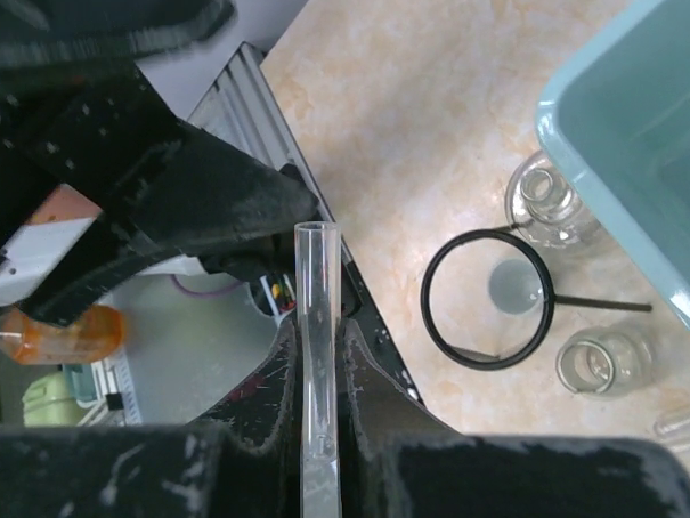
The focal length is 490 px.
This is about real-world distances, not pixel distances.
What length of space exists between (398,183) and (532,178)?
0.181 metres

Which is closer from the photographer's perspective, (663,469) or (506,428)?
(663,469)

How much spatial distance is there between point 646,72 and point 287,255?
1.125ft

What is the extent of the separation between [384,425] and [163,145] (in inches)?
6.55

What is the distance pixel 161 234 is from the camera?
0.186 m

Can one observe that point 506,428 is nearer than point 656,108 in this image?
No

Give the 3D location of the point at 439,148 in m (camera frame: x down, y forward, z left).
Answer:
(-0.102, 0.458, -0.088)

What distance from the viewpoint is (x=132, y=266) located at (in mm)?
193

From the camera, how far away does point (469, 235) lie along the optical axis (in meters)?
0.296

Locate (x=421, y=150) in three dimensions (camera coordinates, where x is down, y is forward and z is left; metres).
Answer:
(-0.104, 0.471, -0.073)

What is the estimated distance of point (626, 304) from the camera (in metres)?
0.344

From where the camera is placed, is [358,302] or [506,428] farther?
[358,302]

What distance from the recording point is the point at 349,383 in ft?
0.309

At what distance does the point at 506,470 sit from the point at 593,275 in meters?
0.375

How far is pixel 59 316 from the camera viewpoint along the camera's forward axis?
19.5 cm

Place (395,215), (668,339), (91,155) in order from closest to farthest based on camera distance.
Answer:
(91,155) < (668,339) < (395,215)

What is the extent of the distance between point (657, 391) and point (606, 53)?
22.9 cm

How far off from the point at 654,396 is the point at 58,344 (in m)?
0.743

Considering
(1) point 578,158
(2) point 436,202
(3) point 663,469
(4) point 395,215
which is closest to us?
(3) point 663,469

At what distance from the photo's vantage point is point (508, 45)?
0.422 meters

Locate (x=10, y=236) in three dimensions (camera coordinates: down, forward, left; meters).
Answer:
(-0.009, 0.187, 0.129)

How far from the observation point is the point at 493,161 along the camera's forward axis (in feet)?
1.388

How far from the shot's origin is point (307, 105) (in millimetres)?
579
